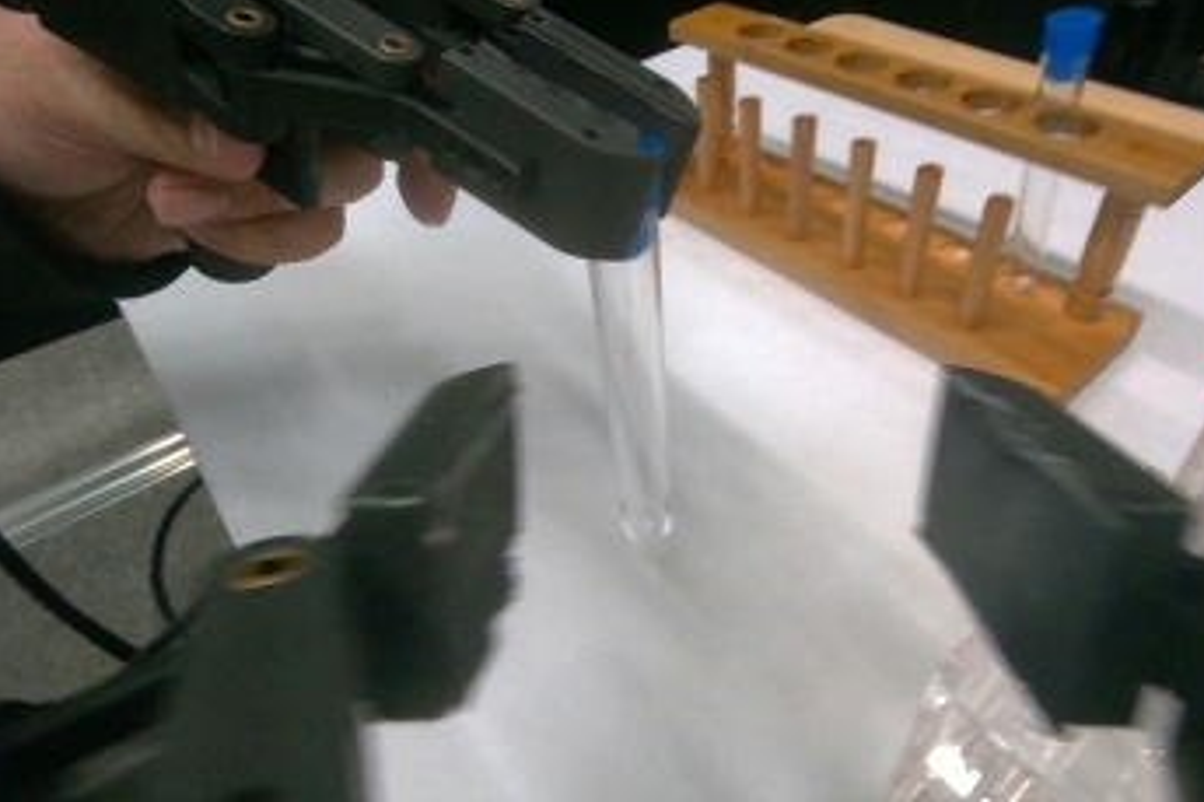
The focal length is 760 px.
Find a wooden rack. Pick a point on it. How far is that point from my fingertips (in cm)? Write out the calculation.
Where the fingertips would meet: pixel (709, 425), depth ≈ 11.2 cm
Wooden rack: pixel (932, 285), depth ≈ 32.4 cm
Forward = object depth − fingertip depth = 32.4 − 11.2 = 21.2 cm
Right of the fingertips ≈ 11.2 cm
Down from the fingertips ≈ -4.7 cm
Distance = √(forward² + right² + down²) = √(21.2² + 11.2² + (-4.7)²) = 24.4 cm
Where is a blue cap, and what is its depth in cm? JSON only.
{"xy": [1069, 26], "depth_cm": 24.8}
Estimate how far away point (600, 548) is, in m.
0.256
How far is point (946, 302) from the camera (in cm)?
31.5
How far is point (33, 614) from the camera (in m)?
1.005
